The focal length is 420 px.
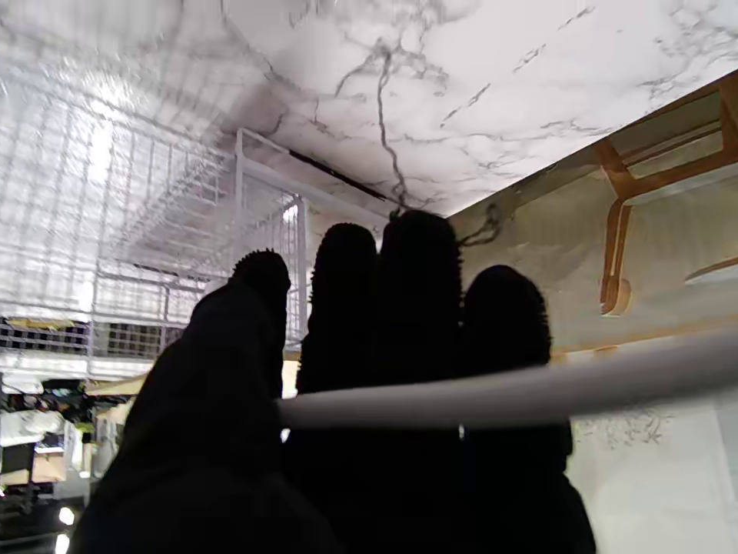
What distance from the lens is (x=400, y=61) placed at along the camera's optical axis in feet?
0.94

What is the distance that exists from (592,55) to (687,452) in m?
0.39

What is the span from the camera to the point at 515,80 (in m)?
0.32

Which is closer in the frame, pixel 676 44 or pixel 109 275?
pixel 676 44

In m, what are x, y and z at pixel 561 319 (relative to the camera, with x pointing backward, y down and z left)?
(-0.592, 0.058, -0.253)

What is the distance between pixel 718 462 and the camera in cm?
42.5

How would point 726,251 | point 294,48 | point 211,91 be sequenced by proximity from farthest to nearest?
1. point 726,251
2. point 211,91
3. point 294,48

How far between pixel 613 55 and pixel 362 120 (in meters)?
0.17

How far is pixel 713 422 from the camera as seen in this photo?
438mm

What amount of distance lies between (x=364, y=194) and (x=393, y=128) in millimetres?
97

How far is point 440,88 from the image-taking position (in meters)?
0.32

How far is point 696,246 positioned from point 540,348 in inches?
20.38

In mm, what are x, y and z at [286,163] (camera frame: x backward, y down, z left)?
(-376, -102, 76)

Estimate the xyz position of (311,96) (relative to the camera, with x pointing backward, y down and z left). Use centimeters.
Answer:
(-30.8, -13.1, 4.3)

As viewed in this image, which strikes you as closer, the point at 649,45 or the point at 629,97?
the point at 649,45

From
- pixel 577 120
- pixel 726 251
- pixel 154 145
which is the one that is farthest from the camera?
pixel 726 251

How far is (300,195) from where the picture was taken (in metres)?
0.38

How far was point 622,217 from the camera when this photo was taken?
1.900 feet

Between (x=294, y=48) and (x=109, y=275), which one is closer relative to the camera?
(x=294, y=48)

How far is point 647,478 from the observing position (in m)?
0.46

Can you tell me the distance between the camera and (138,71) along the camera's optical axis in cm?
26.5

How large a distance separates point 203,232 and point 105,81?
228 millimetres

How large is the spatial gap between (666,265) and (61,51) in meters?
0.61
